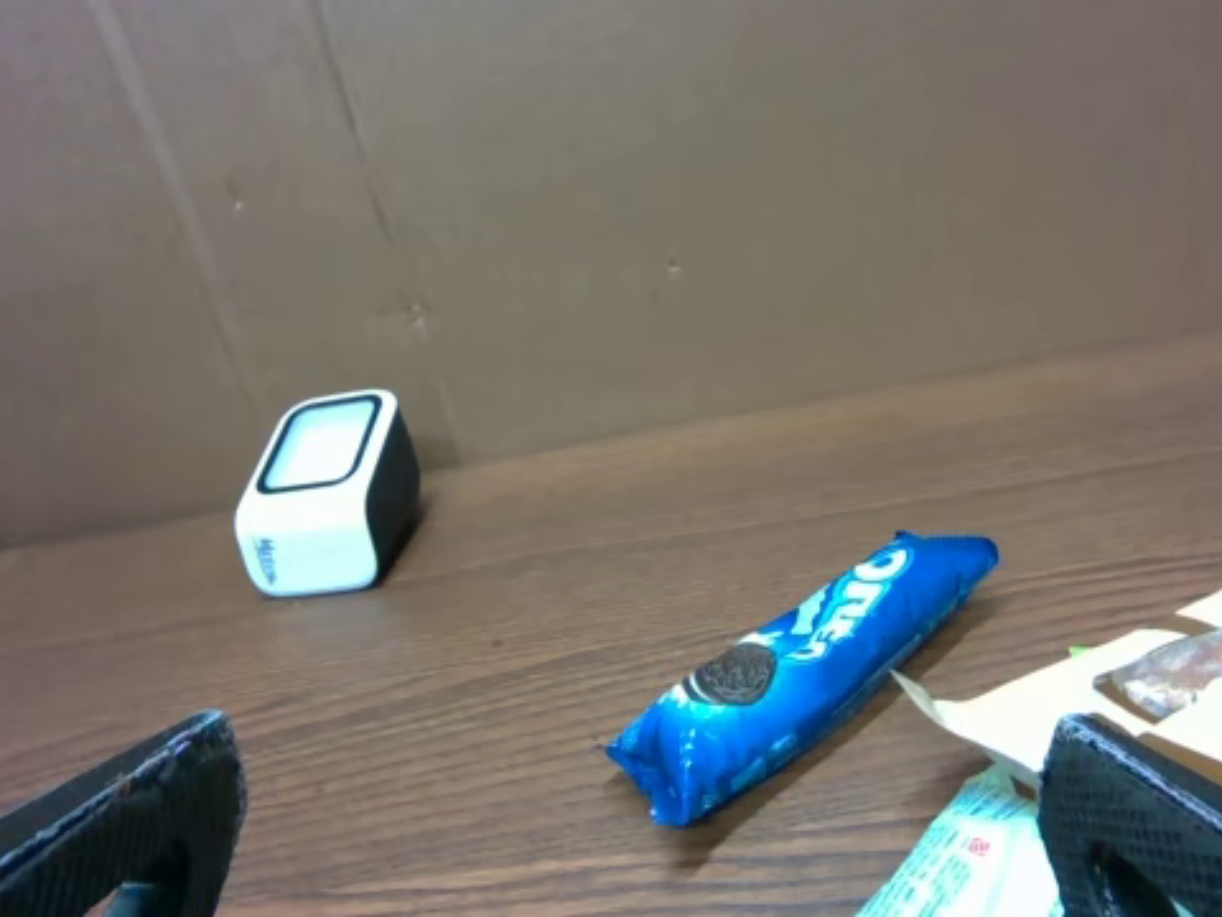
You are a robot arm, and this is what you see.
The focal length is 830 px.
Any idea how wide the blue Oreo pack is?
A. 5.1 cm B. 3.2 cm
A
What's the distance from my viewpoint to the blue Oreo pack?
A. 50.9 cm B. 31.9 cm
B
